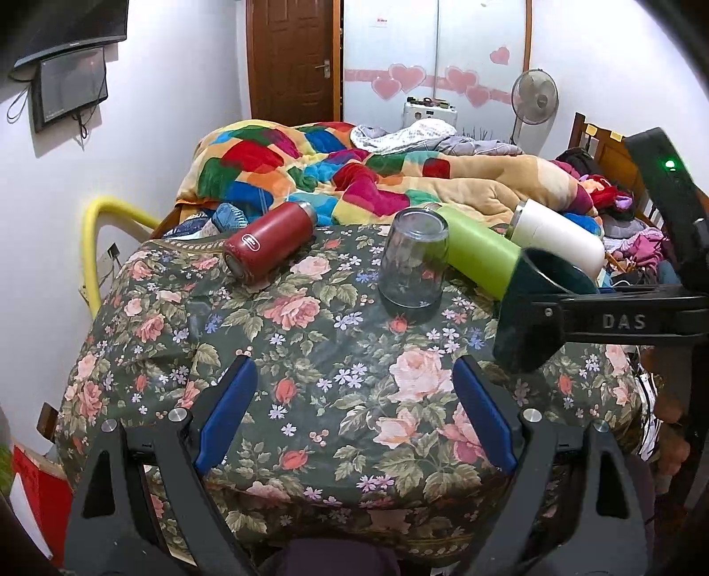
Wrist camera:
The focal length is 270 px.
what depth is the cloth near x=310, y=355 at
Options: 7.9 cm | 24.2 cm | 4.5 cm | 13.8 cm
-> 24.2 cm
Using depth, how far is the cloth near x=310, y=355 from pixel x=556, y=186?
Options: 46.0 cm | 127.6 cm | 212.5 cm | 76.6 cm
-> 76.6 cm
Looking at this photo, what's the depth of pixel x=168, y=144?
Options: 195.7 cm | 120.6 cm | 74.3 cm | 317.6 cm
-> 120.6 cm
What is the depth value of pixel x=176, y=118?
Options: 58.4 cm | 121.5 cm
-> 121.5 cm
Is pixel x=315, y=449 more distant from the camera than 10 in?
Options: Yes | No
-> No
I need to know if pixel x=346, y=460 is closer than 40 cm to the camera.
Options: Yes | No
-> Yes
